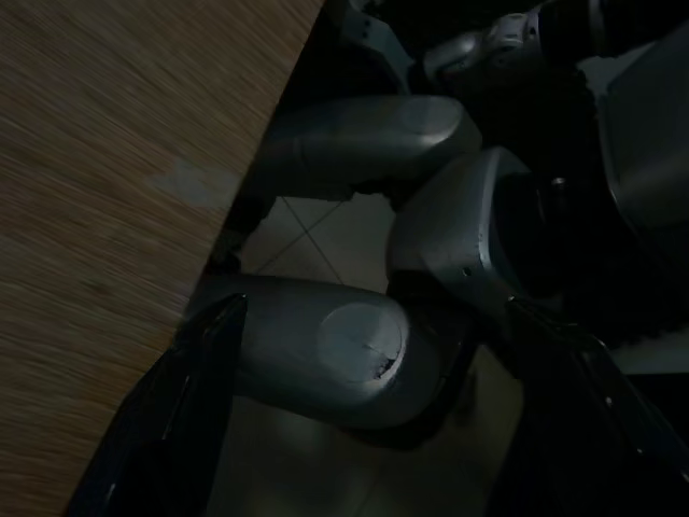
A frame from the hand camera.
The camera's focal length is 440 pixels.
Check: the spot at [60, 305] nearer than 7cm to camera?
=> no
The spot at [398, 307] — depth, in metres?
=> 0.312m
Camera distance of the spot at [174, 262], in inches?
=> 3.9in
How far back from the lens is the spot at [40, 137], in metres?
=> 0.095m
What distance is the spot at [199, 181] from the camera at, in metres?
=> 0.113m
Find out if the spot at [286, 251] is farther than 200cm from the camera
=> no
